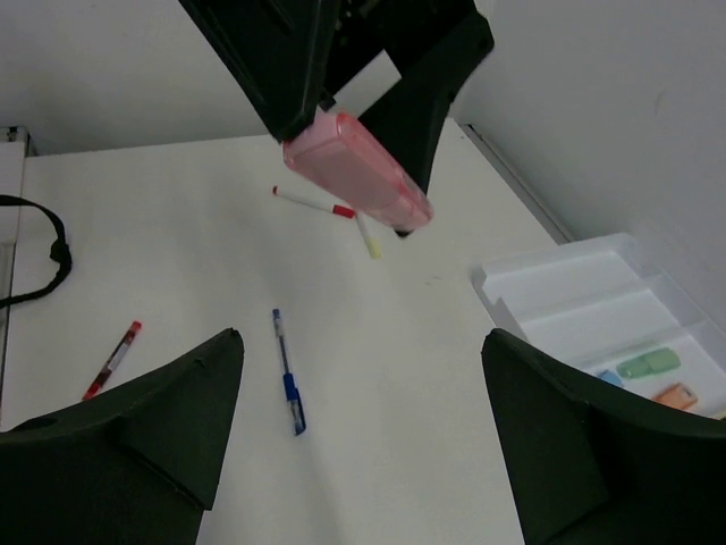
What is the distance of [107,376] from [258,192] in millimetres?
316

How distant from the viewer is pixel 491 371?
14.0 cm

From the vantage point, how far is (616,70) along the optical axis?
617 millimetres

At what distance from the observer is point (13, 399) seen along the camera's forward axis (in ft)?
1.354

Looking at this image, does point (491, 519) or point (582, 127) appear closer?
point (491, 519)

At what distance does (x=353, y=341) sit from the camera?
0.509 metres

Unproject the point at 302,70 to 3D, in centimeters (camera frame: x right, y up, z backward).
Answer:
(-2.1, 6.3, -13.6)

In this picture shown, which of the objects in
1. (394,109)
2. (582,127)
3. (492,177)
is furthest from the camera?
(492,177)

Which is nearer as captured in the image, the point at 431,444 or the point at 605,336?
the point at 431,444

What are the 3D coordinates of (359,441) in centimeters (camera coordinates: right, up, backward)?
(-1.2, -16.1, -43.9)

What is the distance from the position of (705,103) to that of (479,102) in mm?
432

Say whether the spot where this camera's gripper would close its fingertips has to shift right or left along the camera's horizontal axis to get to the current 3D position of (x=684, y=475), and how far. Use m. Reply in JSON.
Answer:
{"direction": "right", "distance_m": 0.043}

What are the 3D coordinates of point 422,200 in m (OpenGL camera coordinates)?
(0.022, 0.033, -0.192)

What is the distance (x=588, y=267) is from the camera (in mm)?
644

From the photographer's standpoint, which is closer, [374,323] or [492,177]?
[374,323]

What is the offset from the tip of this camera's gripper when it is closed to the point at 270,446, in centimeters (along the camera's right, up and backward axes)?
(-9.3, -13.9, -27.3)

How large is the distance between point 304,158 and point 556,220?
2.246 ft

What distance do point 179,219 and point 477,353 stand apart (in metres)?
0.416

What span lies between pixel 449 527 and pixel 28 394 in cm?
41.2

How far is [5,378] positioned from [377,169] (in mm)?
464

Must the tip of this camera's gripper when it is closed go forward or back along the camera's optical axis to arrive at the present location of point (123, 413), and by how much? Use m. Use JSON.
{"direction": "back", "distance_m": 0.068}

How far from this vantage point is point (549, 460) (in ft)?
0.319

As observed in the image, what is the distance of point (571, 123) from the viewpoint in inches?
27.66

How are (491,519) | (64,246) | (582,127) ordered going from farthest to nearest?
1. (582,127)
2. (64,246)
3. (491,519)

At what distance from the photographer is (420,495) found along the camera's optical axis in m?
0.415

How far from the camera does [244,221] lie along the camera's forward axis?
0.601 m

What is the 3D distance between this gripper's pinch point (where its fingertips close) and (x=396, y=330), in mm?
382
